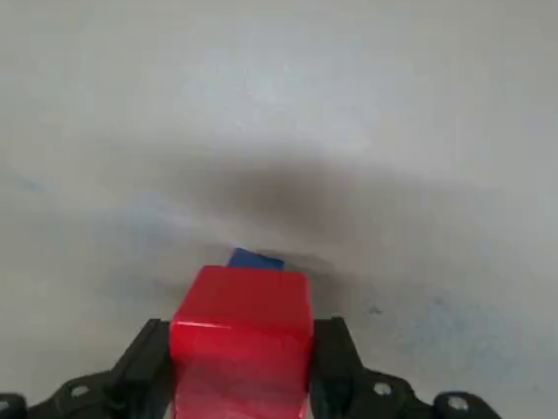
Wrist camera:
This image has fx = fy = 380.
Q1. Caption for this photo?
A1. A black gripper holds a red block above a pale surface, with a bit of blue showing behind it.

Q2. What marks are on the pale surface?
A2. Faint bluish smudges and specks

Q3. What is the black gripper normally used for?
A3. Grasping and holding objects

Q4. Estimate depth: the red cube at (240, 358). [centimetres] No need to be exact.
A4. Depth: 12 centimetres.

